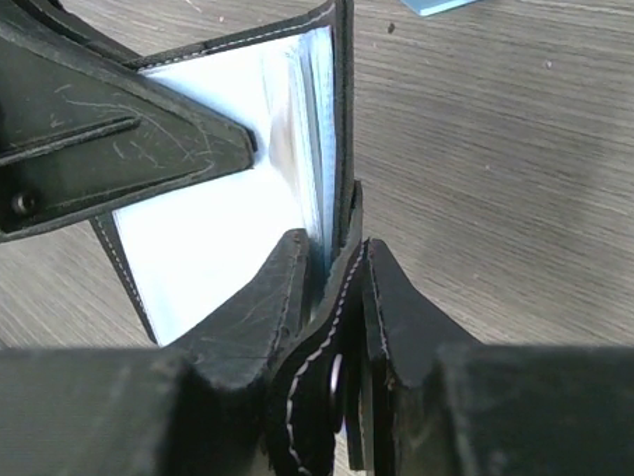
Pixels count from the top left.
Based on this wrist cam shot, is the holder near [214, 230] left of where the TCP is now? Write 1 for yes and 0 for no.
1
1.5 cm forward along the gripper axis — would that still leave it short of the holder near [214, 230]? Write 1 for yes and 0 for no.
1
